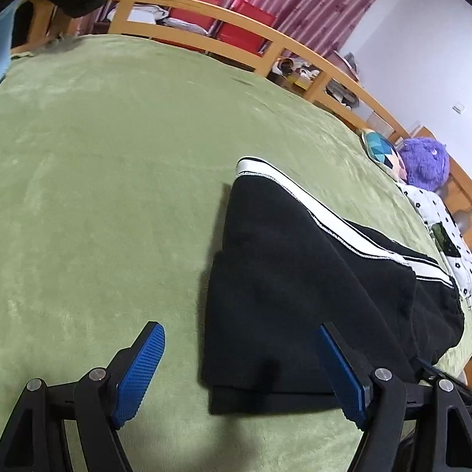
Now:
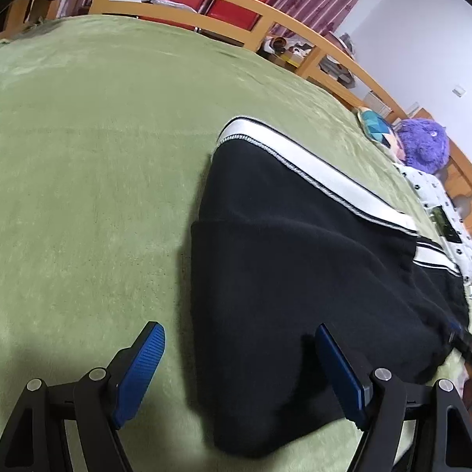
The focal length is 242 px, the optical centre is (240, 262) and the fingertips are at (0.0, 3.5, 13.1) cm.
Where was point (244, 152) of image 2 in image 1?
[257, 186]
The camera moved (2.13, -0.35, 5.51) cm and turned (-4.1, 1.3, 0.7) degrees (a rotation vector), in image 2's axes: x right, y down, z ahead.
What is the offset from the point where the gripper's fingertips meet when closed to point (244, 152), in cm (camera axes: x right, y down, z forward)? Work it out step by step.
In image 1: (257, 186)
Lens distortion: too large to triangulate
Estimated depth ≈ 20.3 cm
Right of the camera ≈ 0.4 cm
Down from the camera ≈ -10.0 cm
From the fingertips = (right, down, depth) - fingertips = (0.4, -10.0, 20.3) - (0.0, 3.5, 13.1) = (0.4, -13.5, 7.2) cm
Between the fingers? no
